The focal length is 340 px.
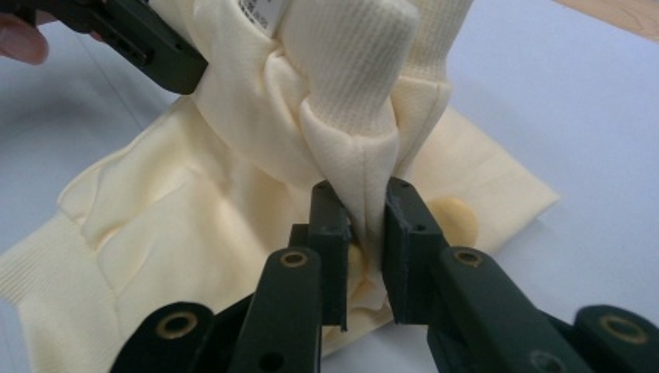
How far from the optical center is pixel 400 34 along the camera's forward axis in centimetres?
7.3

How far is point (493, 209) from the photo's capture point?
15.9 cm

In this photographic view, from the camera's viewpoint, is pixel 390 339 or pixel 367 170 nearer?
pixel 367 170

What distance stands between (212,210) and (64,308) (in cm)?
7.5

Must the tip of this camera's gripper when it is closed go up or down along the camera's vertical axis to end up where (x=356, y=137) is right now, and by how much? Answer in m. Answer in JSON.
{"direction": "up", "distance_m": 0.019}

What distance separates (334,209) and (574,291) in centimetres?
12.4

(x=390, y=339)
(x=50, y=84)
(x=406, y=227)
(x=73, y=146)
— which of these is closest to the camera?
(x=406, y=227)

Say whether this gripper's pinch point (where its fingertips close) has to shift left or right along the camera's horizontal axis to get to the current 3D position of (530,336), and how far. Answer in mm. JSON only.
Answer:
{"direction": "right", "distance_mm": 21}

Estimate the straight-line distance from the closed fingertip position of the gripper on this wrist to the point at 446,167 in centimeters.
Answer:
8.0

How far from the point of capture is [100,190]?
0.555 ft

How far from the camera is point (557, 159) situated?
0.181 m

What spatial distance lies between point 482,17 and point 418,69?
215 millimetres

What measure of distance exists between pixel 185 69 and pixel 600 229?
0.638 feet

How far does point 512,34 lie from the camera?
241mm

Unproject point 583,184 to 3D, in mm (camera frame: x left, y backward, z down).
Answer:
(-130, -172, -1)

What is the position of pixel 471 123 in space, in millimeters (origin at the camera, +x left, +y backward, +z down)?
(-79, -187, -35)

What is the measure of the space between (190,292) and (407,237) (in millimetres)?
103

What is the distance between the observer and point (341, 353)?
12.2 cm

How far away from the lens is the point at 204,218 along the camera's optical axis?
0.151 m

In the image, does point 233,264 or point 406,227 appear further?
point 233,264

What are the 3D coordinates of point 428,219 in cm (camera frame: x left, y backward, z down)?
(-2.4, -8.1, 0.8)

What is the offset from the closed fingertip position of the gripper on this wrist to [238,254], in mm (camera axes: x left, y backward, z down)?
(46, -27, 22)

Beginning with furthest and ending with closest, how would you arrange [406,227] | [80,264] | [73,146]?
[73,146]
[80,264]
[406,227]

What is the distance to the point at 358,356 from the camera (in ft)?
0.413

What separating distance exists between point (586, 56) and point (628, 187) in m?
0.106

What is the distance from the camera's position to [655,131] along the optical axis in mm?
188

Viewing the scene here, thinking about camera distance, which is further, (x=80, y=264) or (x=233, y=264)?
(x=80, y=264)
